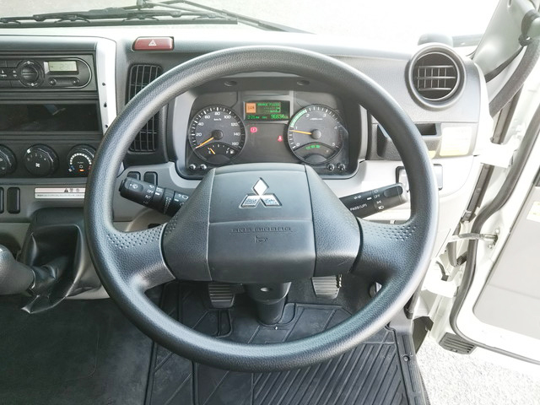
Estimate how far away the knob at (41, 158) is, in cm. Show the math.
Opposite edges: (24, 161), (58, 160)
Real size ~ 5.1 cm
Size in the image = sqrt((58 - 24)**2 + (161 - 160)**2) = 34 px
Focal length ~ 470 px
Depth = focal length * real size / size in the image = 470 * 5.1 / 34 = 70.5 cm
